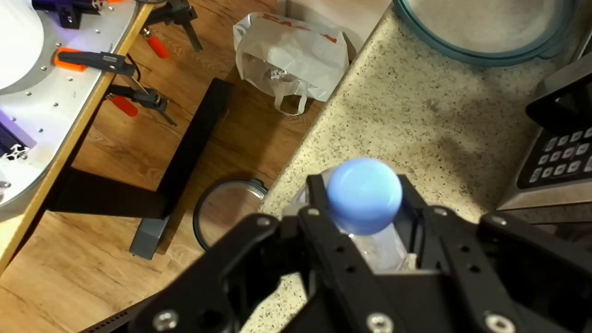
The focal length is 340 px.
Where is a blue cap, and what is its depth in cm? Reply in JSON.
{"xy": [364, 191], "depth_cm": 15.0}
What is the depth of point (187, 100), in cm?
126.8
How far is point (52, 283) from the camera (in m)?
1.16
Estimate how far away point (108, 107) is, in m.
1.25
